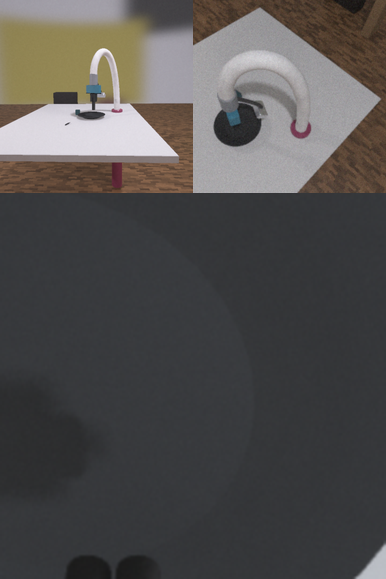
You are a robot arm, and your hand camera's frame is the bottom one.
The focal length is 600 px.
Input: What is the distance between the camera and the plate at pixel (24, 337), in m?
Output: about 0.148 meters
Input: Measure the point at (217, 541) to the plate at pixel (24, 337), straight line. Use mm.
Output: about 82 millimeters
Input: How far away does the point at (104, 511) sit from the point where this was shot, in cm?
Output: about 17.6 centimeters
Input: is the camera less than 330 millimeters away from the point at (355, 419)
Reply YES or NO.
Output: YES
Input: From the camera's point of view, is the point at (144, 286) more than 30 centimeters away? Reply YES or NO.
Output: NO
